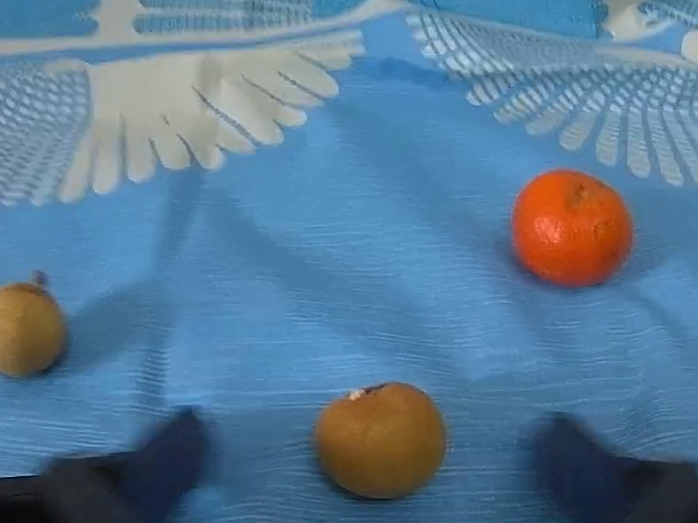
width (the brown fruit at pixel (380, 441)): 27 millimeters
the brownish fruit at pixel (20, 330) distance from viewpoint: 154 millimeters
